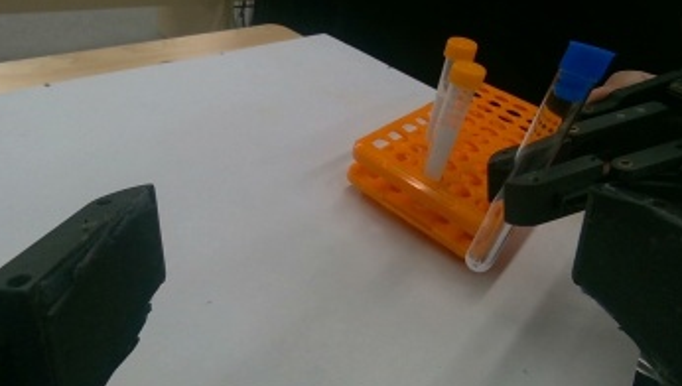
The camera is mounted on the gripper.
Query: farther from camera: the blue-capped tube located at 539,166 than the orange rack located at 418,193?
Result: No.
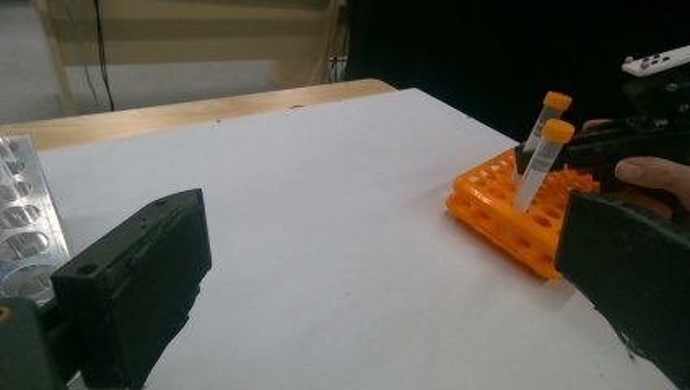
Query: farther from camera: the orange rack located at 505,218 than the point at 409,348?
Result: Yes.
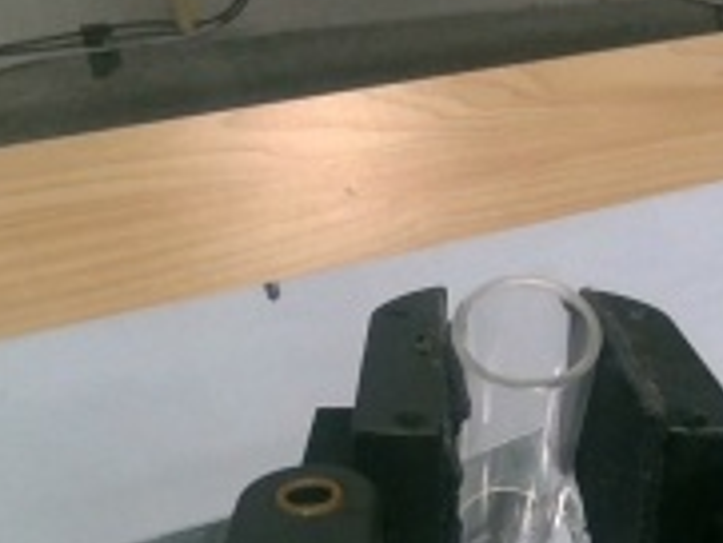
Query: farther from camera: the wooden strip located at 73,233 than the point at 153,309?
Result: Yes.
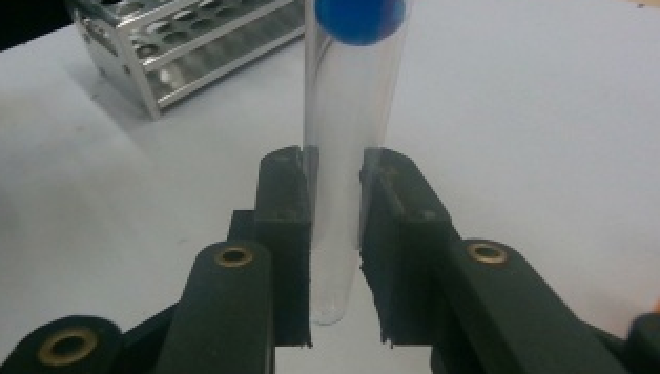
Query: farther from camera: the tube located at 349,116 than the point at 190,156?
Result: No.
